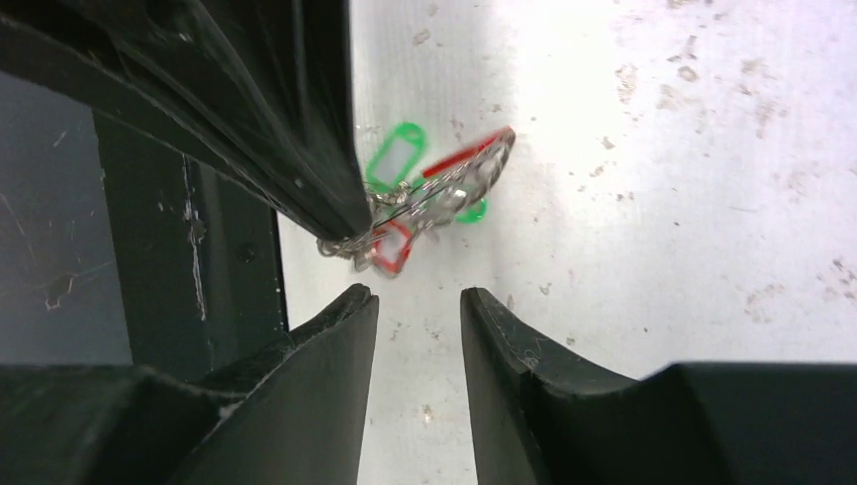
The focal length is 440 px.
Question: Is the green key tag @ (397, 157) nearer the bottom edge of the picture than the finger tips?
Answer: No

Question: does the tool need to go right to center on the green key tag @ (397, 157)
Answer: No

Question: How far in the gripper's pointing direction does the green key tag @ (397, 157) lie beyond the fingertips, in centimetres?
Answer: Around 14.0 cm

